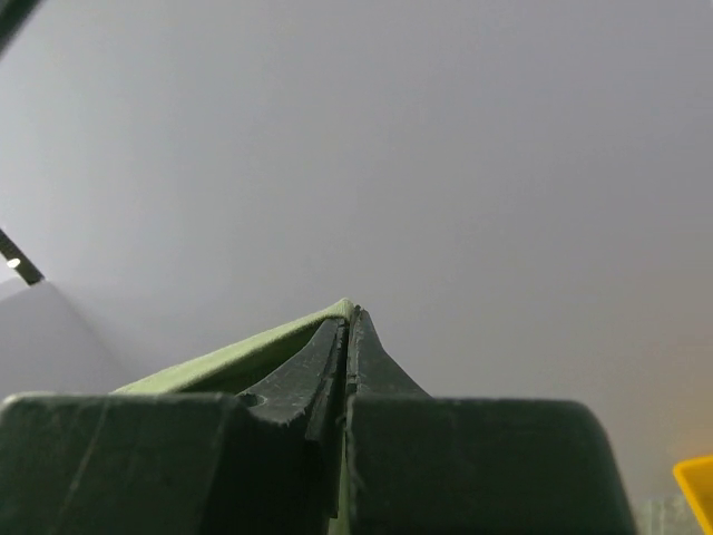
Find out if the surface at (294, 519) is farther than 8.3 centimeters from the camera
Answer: No
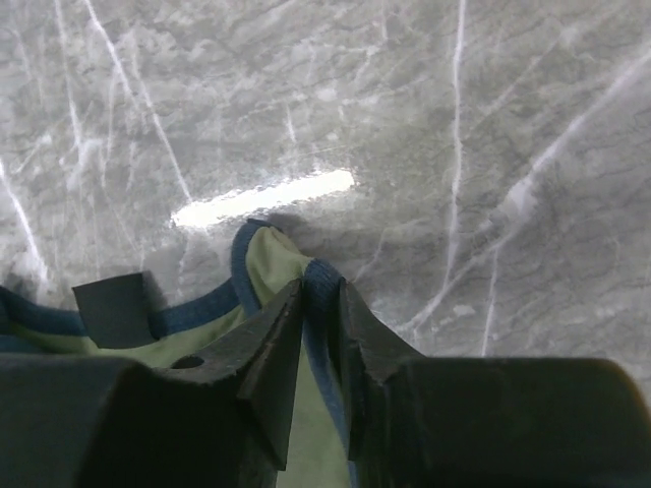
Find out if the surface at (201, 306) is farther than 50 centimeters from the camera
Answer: No
